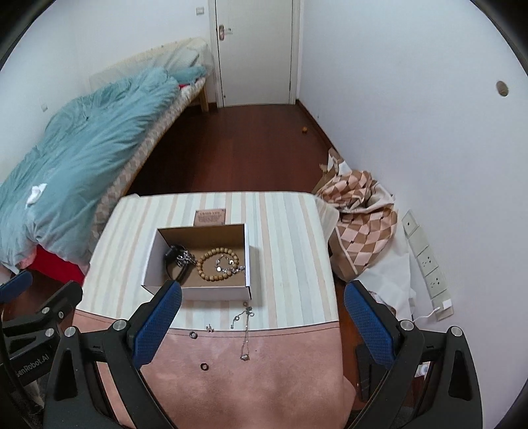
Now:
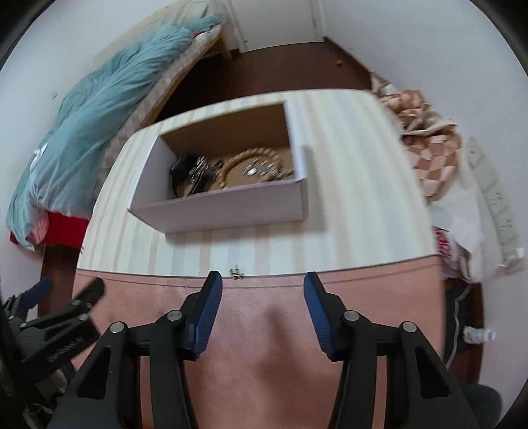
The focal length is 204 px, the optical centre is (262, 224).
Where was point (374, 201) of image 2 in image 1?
[295, 289]
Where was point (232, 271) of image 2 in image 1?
[207, 327]
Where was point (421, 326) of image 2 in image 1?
[321, 363]
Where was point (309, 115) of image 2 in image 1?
[262, 219]
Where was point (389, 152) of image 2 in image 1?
[314, 252]
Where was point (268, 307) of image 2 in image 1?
[228, 348]
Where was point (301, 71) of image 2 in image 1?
[269, 137]
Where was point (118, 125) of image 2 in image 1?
[108, 184]
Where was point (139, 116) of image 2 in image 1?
[126, 176]
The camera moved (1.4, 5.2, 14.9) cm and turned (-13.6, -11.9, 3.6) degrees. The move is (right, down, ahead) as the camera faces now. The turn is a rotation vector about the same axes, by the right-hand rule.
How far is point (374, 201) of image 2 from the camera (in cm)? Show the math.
Match in image 1: (295, 289)
Lens distortion: too large to triangulate
Depth by eye ≈ 20.2 cm
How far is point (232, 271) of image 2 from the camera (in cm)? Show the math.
Match in image 1: (207, 327)
Lens distortion: too large to triangulate
Depth by eye ≈ 20.6 cm
